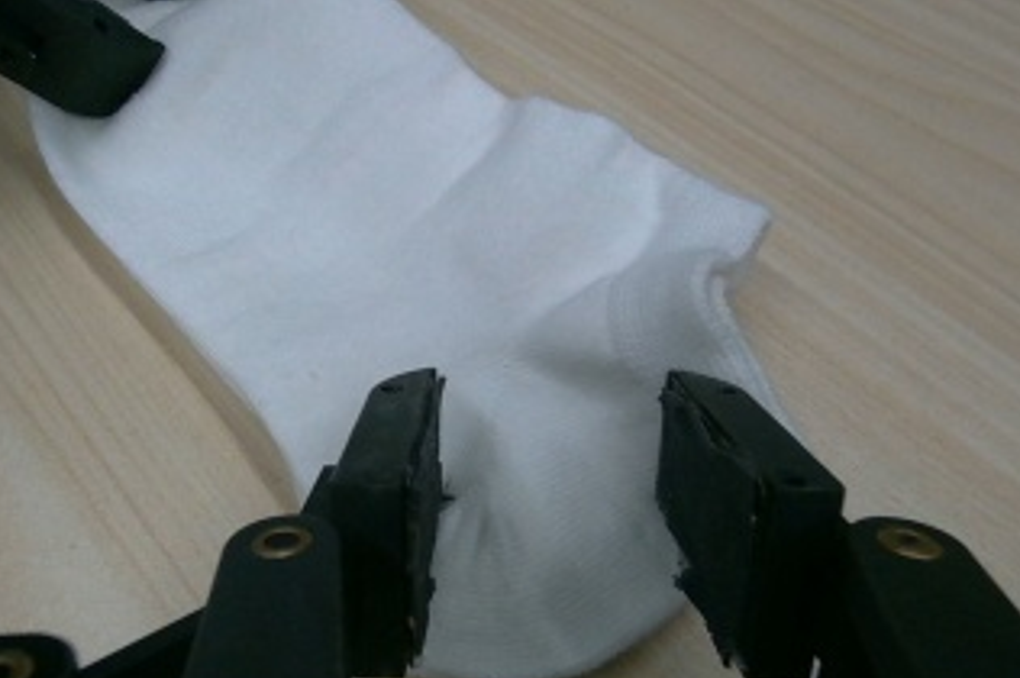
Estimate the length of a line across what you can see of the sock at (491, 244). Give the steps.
Actual size ≈ 8.2 cm
Edge pixels: (260, 415), (631, 141)
Apparent size = sqrt((631 - 260)^2 + (415 - 141)^2) = 461 px
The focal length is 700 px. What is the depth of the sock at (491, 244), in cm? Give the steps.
Depth = focal length * actual size / apparent size = 700 * 8.2 / 461 = 12.5 cm
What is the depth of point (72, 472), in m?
0.119
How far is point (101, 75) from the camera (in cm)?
14.4
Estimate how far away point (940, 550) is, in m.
0.064
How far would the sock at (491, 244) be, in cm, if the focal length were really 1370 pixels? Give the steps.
Depth = focal length * actual size / apparent size = 1370 * 8.2 / 461 = 24.4 cm
